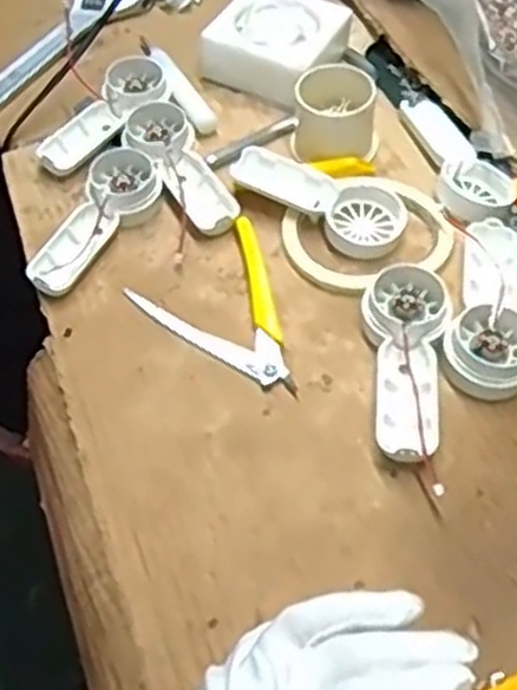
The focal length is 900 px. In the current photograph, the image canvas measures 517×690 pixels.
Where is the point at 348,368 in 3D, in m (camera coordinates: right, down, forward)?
(0.050, 0.011, 0.508)

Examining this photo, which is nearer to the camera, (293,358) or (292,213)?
(293,358)

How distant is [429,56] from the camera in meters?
0.636

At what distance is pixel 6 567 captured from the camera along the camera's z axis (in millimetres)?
1175

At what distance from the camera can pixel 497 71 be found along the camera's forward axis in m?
0.579

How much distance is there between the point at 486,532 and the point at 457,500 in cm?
2.0

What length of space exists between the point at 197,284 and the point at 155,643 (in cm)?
20.5

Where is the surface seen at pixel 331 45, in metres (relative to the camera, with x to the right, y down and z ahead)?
(0.052, -0.211, 0.614)

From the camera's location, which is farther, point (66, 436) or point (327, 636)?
point (66, 436)

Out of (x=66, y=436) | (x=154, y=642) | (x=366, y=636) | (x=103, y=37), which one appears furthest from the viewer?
(x=103, y=37)

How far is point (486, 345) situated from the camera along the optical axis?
488 millimetres

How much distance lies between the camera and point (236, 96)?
63.1 cm

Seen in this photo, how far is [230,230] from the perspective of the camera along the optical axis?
0.556 metres

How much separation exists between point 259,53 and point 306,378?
245 millimetres

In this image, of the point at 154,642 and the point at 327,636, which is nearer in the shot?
the point at 327,636

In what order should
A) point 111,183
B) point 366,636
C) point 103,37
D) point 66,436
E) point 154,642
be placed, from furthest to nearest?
point 103,37
point 111,183
point 66,436
point 154,642
point 366,636

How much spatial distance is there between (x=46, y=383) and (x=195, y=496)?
113 mm

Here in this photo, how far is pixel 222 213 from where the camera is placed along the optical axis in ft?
1.827

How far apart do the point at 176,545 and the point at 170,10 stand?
0.432m

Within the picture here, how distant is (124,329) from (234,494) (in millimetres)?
120

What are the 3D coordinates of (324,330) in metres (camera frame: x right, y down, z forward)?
(0.037, -0.010, 0.521)

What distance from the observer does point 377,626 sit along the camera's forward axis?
0.374 metres

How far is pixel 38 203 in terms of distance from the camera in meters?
0.573
